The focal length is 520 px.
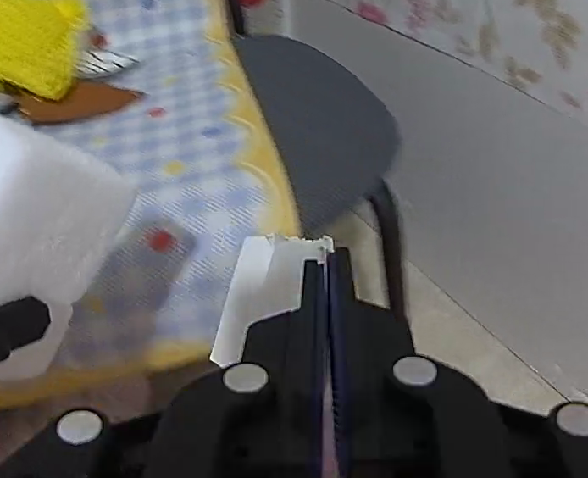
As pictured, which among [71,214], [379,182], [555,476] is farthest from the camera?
[379,182]

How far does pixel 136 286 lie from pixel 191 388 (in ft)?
0.84

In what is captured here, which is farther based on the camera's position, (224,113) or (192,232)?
(224,113)

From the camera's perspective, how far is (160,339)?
345 millimetres

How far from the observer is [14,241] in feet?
0.51

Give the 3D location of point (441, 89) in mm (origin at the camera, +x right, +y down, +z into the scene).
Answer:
(200, -199, 665)

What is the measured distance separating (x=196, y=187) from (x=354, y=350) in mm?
278

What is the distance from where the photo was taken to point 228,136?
39.8 cm

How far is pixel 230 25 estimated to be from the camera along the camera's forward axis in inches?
23.88

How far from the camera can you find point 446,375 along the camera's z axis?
0.08 m

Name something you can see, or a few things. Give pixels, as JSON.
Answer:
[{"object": "thin white foam sheet", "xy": [264, 288]}]

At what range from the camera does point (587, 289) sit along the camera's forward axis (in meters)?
0.57

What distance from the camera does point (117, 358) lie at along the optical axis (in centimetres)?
34.0

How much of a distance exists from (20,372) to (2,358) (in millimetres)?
35

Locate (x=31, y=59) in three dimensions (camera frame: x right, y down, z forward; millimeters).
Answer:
(-242, -153, 411)

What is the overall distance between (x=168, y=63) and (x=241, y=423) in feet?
1.74

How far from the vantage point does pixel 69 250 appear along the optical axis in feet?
0.58

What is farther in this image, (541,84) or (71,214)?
(541,84)
